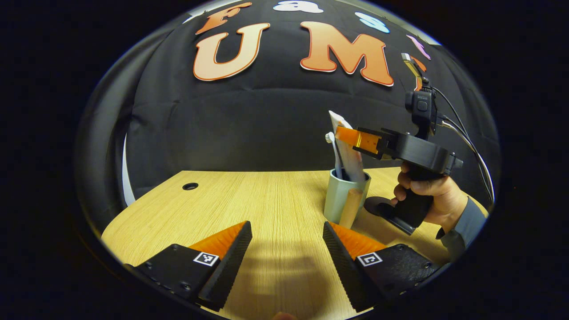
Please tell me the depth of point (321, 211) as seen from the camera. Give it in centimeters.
Roughly 29.9 centimeters
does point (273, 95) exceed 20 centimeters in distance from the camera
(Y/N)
Y
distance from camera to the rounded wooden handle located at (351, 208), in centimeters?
Roughly 19.7 centimeters
